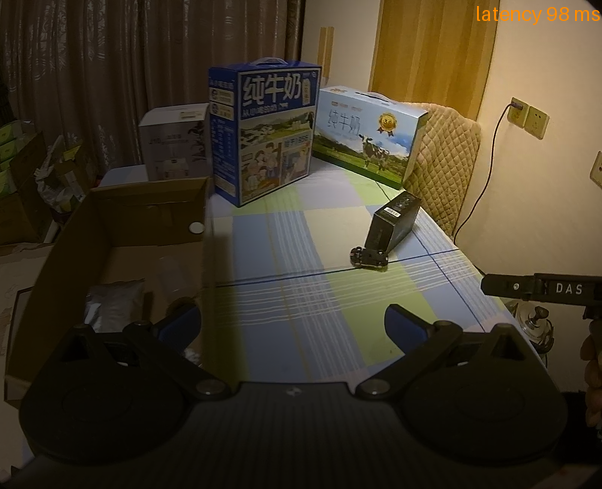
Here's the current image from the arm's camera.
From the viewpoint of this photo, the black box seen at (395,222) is 44.5 centimeters away.
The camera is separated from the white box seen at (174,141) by 48.9 centimeters.
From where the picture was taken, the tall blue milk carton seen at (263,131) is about 51.0 centimeters away.
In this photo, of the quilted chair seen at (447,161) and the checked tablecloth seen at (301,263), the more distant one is the quilted chair.
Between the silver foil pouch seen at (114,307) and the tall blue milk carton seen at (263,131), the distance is 40.0 centimeters.
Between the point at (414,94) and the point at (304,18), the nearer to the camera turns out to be the point at (414,94).
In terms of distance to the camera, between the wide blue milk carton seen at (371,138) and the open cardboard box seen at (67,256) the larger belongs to the wide blue milk carton.
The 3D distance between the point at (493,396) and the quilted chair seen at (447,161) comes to 102.1 centimeters.
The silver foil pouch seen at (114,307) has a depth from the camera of 30.2 centimeters.
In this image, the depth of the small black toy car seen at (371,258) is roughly 46.7 centimeters.
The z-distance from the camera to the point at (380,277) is 45.8 centimeters.
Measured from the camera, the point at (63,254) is 28.2 centimeters away.
